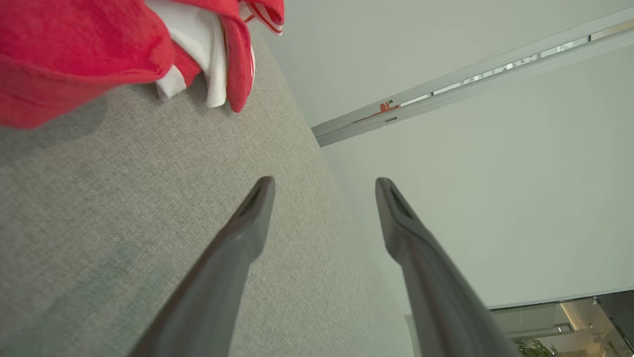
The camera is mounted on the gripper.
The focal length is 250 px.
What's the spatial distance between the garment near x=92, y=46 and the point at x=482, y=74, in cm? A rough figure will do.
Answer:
78 centimeters
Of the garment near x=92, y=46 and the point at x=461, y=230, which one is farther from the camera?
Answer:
the point at x=461, y=230
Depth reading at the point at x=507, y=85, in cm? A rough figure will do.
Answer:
63 centimeters
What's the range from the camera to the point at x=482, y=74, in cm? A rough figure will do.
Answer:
63 centimeters
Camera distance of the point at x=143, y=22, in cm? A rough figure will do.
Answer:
10 centimeters
